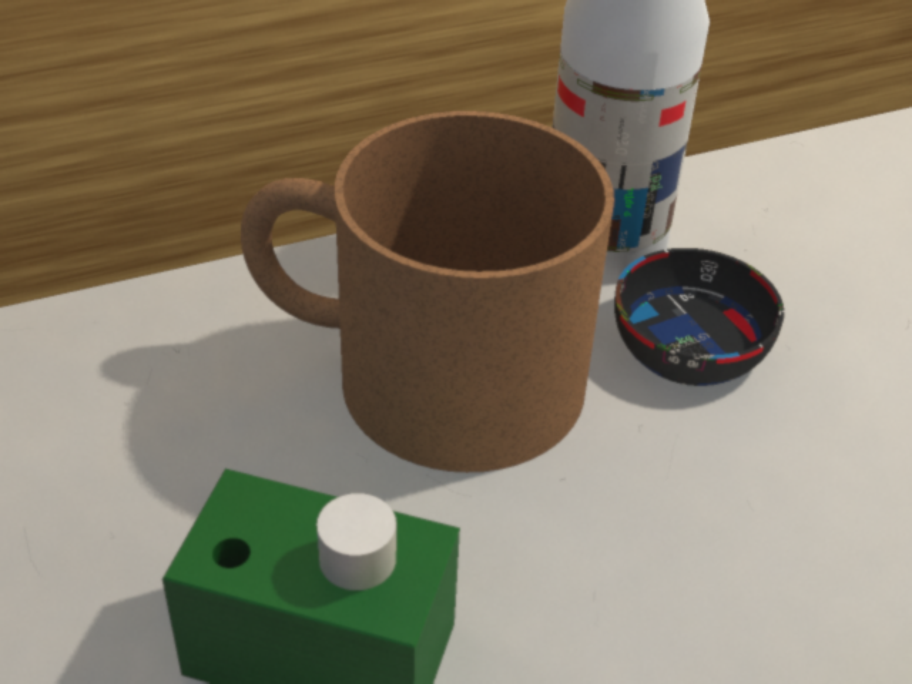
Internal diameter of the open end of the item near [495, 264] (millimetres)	76
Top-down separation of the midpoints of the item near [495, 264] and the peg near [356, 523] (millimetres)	111
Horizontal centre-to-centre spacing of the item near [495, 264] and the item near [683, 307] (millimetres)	81
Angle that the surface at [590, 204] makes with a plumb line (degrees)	0
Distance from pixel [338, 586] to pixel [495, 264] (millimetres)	159
